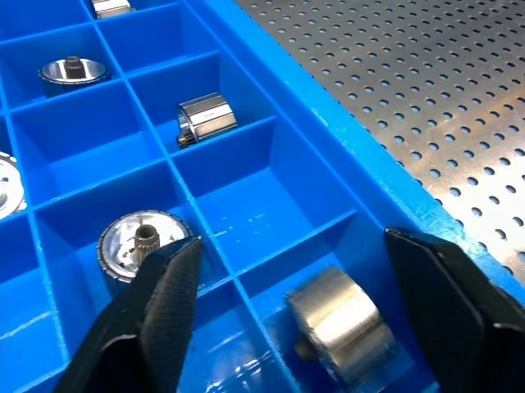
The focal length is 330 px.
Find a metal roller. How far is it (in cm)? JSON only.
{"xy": [340, 323], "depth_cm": 10.5}
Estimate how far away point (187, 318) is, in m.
0.086
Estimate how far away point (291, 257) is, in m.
0.125
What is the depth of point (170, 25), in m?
0.204
